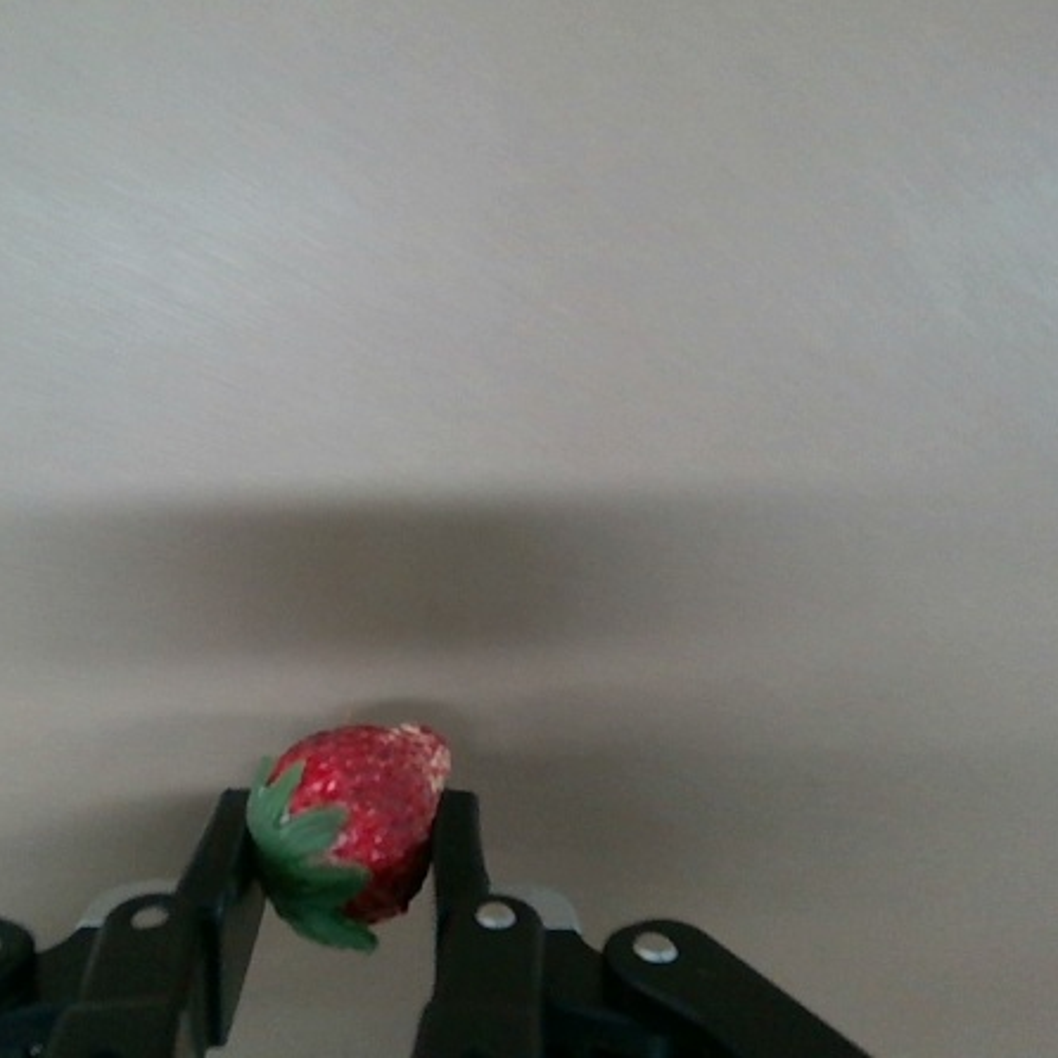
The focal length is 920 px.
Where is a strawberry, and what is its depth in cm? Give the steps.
Location: (342, 807)
Opposite edges: (315, 937), (362, 724)
Size in the image = √((362 − 315)² + (937 − 724)²) = 218 px
True size ≈ 3.2 cm
Depth = focal length × true size ÷ size in the image = 920 × 3.2 ÷ 218 = 13.5 cm
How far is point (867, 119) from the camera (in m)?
0.181
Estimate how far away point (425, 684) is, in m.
0.182
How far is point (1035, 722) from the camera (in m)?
0.198
